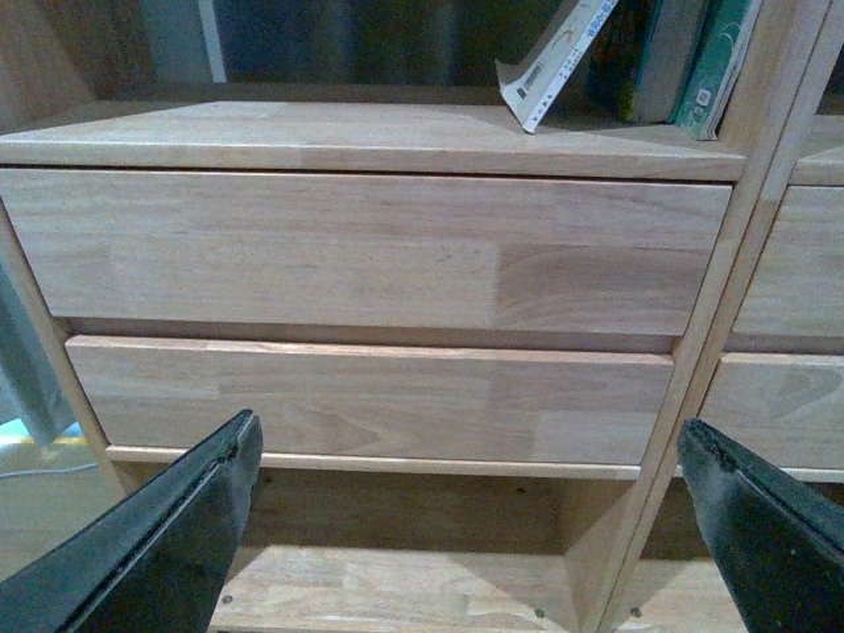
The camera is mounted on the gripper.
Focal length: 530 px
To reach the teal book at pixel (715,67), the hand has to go right.
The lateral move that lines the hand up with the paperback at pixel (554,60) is ten centimetres to the right.
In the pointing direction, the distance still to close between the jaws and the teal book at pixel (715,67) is thirty-six centimetres.
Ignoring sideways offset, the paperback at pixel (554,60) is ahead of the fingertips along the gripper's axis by thirty-eight centimetres.
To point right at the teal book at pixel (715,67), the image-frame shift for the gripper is up.
